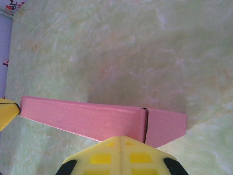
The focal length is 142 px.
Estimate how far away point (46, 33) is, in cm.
45.4
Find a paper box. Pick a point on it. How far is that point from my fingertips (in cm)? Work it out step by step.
Where the fingertips would meet: at (120, 143), depth ~ 9.3 cm
Paper box: at (91, 117), depth ~ 12.0 cm
Ahead = object depth - fingertip depth = 12.0 - 9.3 = 2.7 cm
Right of the fingertips ~ -2.4 cm
Down from the fingertips ~ -1.1 cm
Straight-line distance = sqrt(ahead**2 + right**2 + down**2) = sqrt(2.7**2 + (-2.4)**2 + (-1.1)**2) = 3.8 cm
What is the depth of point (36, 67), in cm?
47.2
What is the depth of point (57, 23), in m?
0.418
